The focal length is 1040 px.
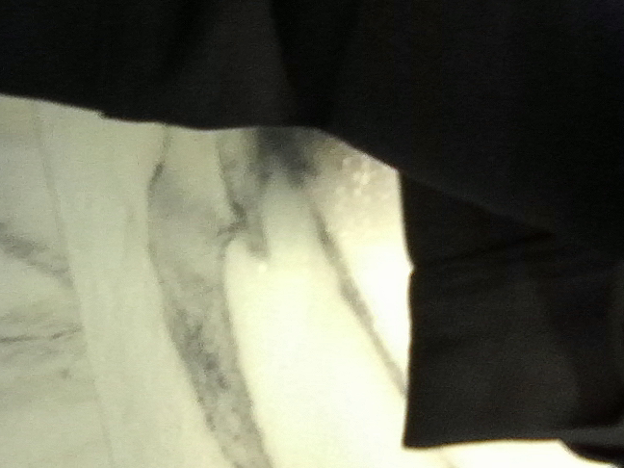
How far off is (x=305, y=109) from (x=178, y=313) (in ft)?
0.232

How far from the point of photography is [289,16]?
0.680 feet

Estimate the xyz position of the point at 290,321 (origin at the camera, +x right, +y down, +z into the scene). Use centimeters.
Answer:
(-0.5, 2.2, 25.9)

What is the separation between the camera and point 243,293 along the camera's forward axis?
0.256 metres

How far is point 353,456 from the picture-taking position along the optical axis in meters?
0.277

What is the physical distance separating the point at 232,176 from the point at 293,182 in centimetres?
1.4

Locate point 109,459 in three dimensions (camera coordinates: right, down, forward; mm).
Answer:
(-55, 62, 281)

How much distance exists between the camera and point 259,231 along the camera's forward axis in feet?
0.816

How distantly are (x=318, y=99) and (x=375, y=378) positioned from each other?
0.278 ft

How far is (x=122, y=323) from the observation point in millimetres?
262

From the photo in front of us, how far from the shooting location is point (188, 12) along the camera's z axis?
212mm

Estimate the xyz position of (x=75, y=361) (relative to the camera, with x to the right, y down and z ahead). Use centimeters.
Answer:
(-6.1, 3.3, 26.7)

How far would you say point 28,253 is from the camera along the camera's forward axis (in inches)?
9.99

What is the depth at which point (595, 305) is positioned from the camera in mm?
215

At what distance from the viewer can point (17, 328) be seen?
26.4cm

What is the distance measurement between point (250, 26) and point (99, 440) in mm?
126
